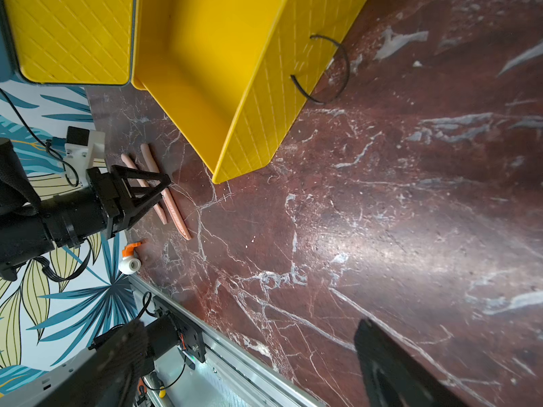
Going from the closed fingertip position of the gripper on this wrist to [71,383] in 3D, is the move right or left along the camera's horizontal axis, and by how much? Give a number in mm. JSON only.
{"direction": "left", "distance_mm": 46}

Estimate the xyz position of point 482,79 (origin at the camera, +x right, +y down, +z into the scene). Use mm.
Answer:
(103, -57, 123)

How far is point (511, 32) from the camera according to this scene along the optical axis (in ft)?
0.37

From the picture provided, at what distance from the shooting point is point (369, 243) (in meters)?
0.18

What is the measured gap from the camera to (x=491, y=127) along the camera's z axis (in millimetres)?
126

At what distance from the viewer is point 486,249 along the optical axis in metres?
0.14

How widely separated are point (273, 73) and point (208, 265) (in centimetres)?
28.2

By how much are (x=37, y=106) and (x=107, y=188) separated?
19.23 inches

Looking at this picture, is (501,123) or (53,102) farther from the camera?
(53,102)

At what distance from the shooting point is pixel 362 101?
0.16 meters

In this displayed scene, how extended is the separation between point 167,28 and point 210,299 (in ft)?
1.16

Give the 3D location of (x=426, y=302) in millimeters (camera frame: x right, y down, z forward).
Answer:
(103, 62, 167)

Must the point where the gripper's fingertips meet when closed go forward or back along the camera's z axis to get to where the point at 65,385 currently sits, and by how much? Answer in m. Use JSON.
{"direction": "back", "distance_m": 0.037}

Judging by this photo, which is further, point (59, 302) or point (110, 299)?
point (110, 299)

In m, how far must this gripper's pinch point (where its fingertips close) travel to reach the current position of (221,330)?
0.32

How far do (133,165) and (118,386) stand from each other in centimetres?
42.4

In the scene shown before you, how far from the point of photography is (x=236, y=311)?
1.070 ft

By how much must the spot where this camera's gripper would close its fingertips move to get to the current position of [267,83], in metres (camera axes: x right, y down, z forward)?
(0.006, -0.114, 0.036)

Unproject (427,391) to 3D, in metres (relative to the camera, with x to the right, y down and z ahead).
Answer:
(0.040, 0.046, 0.066)

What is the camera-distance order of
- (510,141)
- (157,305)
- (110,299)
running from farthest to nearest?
(110,299) → (157,305) → (510,141)

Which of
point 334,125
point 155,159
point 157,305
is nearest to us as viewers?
point 334,125

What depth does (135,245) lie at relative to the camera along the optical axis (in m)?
0.52

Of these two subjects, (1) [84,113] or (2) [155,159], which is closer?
(2) [155,159]

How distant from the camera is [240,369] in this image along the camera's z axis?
1.169 ft

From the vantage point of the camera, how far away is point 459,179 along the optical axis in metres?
0.14

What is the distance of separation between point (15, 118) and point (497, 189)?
817mm

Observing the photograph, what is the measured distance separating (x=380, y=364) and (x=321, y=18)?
15.0 centimetres
